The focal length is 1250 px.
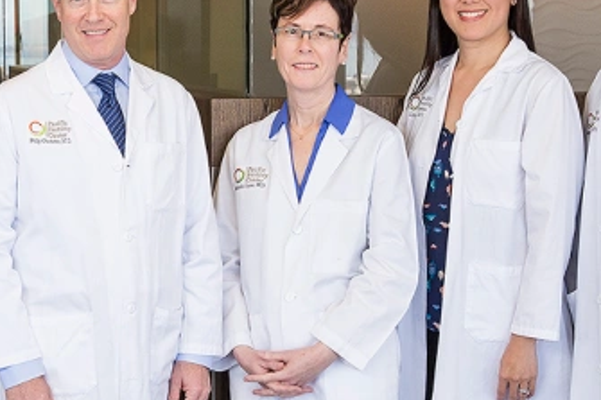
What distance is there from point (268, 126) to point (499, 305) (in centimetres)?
63

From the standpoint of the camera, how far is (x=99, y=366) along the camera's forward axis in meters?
2.50

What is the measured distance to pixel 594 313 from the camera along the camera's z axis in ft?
8.65

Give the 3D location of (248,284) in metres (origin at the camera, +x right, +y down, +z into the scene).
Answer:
(-0.11, 0.18, 2.72)

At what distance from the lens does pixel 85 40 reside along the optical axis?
251 cm

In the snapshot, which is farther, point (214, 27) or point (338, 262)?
point (214, 27)

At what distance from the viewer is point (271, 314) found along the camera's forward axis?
2.67m

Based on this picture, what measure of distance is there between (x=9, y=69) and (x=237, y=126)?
5.31 m

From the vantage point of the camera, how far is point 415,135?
2.87 m

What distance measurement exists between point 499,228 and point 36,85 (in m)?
1.02

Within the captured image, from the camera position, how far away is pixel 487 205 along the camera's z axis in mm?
2705

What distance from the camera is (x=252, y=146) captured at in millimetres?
2774

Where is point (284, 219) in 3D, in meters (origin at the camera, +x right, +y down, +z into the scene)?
(-0.03, 0.04, 2.67)

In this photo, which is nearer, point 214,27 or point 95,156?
point 95,156

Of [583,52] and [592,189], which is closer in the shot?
[592,189]

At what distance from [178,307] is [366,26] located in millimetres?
1067

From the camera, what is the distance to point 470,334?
2.72 meters

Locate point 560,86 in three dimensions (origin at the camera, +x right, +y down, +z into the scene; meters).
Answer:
(0.55, -0.24, 2.71)

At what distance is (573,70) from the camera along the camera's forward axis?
140 inches

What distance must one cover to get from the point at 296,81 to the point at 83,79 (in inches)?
17.8

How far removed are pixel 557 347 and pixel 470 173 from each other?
1.37ft
